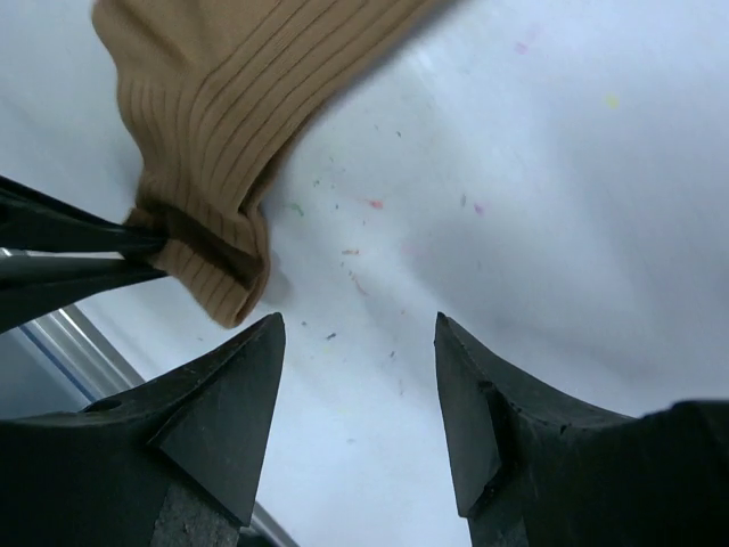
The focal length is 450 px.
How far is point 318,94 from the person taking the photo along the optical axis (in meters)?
0.17

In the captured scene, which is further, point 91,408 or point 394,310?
point 394,310

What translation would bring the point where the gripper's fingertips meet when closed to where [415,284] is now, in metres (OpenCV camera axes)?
(0.023, -0.013, 0.045)

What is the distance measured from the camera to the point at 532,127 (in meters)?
0.15

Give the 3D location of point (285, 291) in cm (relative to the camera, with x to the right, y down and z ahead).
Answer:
(-4.5, 1.0, 22.8)

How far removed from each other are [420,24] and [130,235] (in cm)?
14.6

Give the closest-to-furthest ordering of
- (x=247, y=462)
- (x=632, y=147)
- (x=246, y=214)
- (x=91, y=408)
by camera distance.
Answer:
1. (x=91, y=408)
2. (x=247, y=462)
3. (x=632, y=147)
4. (x=246, y=214)

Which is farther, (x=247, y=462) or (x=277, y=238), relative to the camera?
(x=277, y=238)

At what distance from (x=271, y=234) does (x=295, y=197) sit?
0.03 metres

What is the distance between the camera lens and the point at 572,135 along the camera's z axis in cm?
14.3

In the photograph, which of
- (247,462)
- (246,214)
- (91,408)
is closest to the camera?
(91,408)

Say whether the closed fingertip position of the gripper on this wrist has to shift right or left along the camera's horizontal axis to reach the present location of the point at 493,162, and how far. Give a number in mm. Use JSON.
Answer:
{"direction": "right", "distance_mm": 47}

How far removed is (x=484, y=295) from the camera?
183 mm

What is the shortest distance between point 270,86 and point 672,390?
0.19m

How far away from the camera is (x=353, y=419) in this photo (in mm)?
254

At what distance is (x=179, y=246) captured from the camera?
20.6 centimetres

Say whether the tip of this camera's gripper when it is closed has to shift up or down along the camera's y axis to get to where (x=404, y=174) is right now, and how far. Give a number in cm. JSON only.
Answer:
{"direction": "up", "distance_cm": 5.5}

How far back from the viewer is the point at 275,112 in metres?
0.17

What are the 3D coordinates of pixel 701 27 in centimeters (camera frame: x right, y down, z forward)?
(8.8, -6.5, 11.9)

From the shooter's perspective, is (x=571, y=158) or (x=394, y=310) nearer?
(x=571, y=158)

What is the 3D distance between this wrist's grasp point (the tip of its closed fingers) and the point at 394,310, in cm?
5.8

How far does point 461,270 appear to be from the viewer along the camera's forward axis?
18.2 centimetres

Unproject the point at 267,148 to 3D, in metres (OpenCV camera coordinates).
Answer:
(-0.043, -0.049, 0.178)

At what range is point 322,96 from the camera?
16.8cm

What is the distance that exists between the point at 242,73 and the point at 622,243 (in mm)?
151

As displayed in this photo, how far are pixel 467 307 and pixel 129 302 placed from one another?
223 mm

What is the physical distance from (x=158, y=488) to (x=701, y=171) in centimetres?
16.0
